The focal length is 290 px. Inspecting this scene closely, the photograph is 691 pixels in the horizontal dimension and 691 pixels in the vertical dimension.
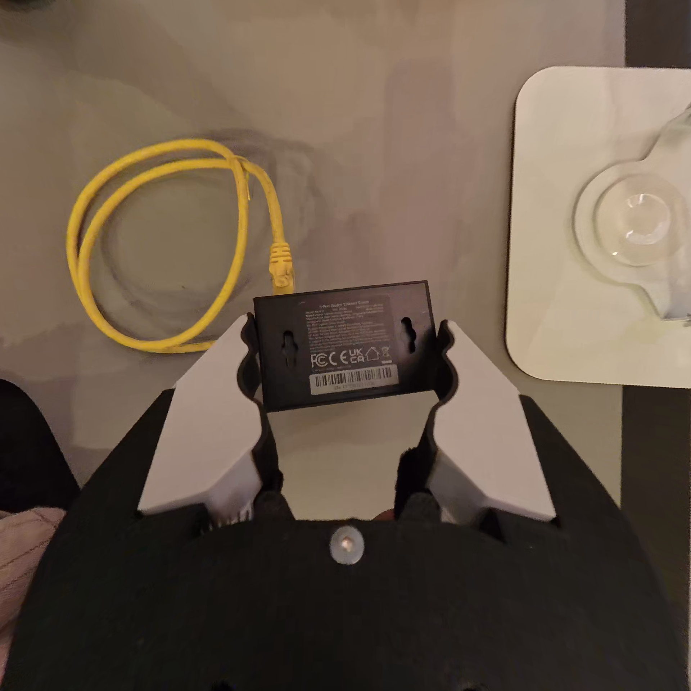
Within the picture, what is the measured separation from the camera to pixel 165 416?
0.257 feet

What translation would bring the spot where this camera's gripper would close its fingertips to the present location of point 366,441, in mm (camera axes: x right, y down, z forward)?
(15, 85, 61)

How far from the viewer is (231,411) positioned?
0.080m

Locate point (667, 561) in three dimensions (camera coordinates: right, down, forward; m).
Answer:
(0.226, 0.151, 0.203)

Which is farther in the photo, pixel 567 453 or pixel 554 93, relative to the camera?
pixel 554 93

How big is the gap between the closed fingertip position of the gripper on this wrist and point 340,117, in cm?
17.1

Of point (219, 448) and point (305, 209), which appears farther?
point (305, 209)

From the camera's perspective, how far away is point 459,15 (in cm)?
21.8

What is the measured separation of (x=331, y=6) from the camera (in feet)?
0.727

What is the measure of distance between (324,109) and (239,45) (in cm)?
8.3

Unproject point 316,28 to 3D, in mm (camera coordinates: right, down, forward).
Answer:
(-22, -242, 222)

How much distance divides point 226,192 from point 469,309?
20.4 centimetres

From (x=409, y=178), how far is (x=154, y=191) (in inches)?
7.69

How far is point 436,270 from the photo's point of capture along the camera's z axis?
0.214 meters

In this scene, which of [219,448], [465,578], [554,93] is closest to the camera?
[465,578]

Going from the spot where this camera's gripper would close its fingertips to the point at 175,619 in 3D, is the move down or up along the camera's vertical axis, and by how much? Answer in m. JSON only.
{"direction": "down", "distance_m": 0.054}

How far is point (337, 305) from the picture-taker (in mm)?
133

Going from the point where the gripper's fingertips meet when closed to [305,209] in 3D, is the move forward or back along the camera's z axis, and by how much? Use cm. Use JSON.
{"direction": "forward", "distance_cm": 6.6}

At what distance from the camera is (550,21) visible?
216 millimetres

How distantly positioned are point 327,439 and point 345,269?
0.417ft

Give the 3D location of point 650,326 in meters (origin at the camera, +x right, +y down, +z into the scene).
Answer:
(0.214, -0.013, 0.204)

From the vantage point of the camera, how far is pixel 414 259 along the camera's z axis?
8.46 inches

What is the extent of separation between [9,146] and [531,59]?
40.6 centimetres

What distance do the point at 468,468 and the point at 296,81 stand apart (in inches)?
11.19

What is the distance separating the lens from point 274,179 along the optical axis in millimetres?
220

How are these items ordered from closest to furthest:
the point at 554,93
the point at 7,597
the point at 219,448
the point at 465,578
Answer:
the point at 465,578, the point at 219,448, the point at 7,597, the point at 554,93
